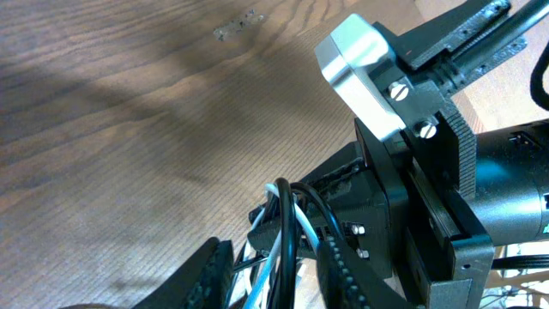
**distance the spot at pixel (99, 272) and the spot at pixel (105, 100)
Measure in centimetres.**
13.2

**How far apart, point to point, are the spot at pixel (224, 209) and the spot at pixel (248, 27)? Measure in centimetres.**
21.6

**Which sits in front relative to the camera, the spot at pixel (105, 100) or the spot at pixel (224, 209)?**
spot at pixel (105, 100)

